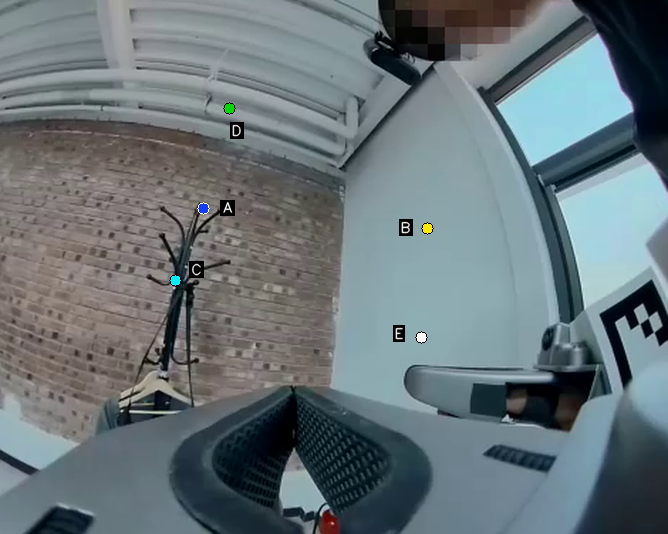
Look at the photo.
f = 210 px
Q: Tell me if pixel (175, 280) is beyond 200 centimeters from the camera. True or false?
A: False
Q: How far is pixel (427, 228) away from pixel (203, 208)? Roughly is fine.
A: Approx. 126 centimeters
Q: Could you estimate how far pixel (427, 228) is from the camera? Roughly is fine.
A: Approx. 103 centimeters
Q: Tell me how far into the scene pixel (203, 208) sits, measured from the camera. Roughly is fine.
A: Approx. 115 centimeters
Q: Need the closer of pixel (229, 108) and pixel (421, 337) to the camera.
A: Pixel (421, 337)
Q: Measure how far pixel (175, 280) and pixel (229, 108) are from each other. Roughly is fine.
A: Approx. 114 centimeters
